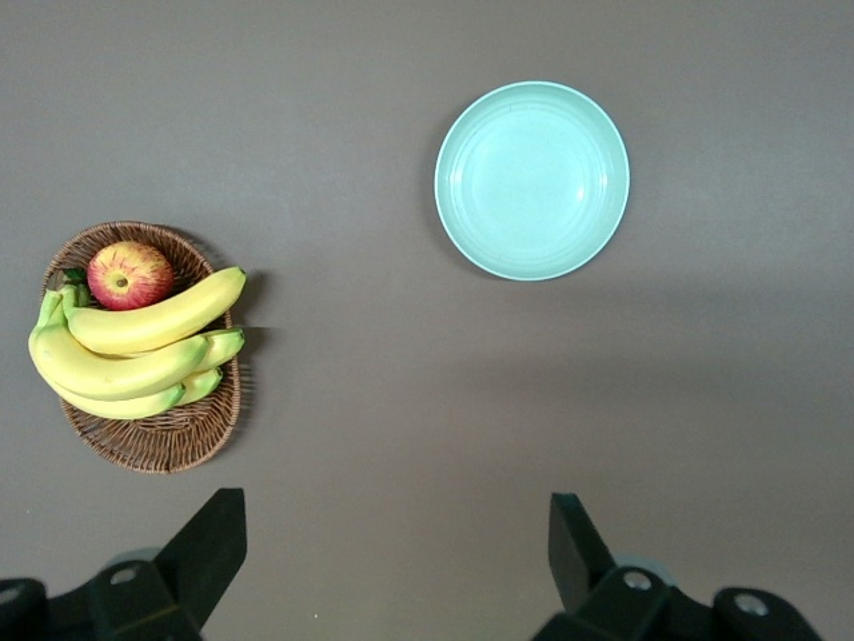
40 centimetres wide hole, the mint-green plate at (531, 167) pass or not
Yes.

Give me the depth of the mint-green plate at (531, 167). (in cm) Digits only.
54.5

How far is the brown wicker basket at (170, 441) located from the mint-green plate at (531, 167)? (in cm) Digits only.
50.6

